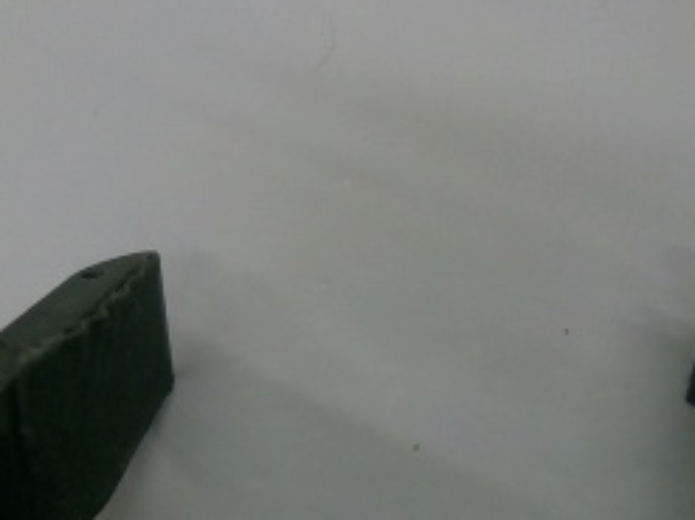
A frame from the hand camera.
The distance between the lens and point (631, 394) is 114mm.
The distance between the lens and point (116, 26) is 144mm.
The distance between the lens and point (21, 77) is 143mm.
The distance between the lens and point (7, 198) is 135mm.
The distance between the lens and point (676, 518) is 108mm.
The distance between the lens and point (465, 512) is 111mm.
The camera is separated from point (513, 150) by 129mm.
The Euclidean distance from point (116, 26) to point (631, 394) measures 138mm.
